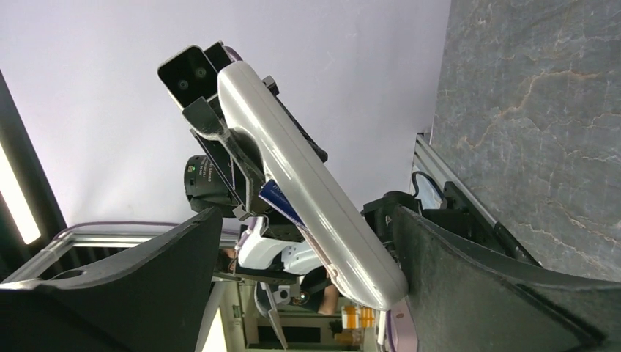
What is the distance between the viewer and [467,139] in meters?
0.48

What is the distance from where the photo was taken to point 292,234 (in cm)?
36.8

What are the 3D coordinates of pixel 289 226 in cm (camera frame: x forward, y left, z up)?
(35.0, 2.1, -5.5)

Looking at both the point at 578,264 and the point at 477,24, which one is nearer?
the point at 578,264

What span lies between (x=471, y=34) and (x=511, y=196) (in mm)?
253

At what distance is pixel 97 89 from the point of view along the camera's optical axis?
69.8 centimetres

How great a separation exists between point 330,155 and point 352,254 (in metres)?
0.64

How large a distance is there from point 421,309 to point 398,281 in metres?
0.01

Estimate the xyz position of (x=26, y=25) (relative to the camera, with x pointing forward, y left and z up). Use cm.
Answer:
(64.4, 57.8, 30.9)

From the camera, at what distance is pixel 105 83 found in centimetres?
69.2

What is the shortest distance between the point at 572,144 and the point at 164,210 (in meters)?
0.83

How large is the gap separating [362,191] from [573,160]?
0.53m

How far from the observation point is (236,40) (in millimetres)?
647

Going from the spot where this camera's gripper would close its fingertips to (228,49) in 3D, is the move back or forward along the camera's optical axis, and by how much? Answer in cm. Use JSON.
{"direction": "forward", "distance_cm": 13.3}

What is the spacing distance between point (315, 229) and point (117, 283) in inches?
3.06

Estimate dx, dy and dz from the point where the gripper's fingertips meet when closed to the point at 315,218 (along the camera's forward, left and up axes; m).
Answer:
(-0.020, -0.004, 0.000)

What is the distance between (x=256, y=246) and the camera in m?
0.47

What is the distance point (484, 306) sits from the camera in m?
0.07

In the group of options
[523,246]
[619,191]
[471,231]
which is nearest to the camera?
[619,191]

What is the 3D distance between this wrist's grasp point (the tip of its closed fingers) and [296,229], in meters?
0.21

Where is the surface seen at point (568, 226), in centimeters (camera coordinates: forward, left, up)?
(28.2, -23.4, -4.5)

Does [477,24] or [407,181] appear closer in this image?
[477,24]

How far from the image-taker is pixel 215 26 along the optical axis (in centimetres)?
63.7

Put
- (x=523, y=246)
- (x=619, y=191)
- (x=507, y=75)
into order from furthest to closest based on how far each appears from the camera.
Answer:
(x=507, y=75)
(x=523, y=246)
(x=619, y=191)

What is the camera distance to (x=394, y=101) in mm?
691

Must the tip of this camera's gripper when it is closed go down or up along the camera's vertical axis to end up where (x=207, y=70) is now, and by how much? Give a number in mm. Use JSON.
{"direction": "up", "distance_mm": 106}

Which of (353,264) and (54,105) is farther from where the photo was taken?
(54,105)
